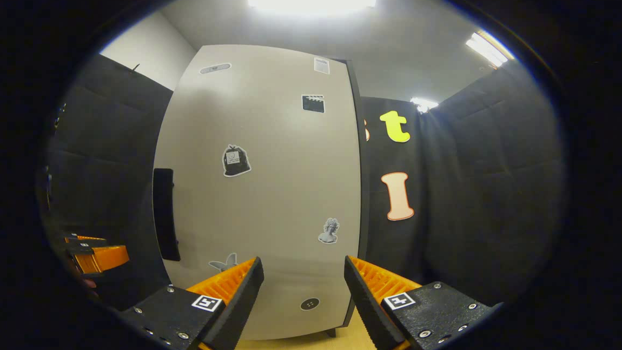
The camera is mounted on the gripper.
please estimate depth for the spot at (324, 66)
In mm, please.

287 mm.

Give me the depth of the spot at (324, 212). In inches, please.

9.5 in.

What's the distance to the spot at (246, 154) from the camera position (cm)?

21.7 cm.

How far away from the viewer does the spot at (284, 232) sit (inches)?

8.6 in.

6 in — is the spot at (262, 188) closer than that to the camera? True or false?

False.

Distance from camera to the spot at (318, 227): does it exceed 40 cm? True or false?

False.

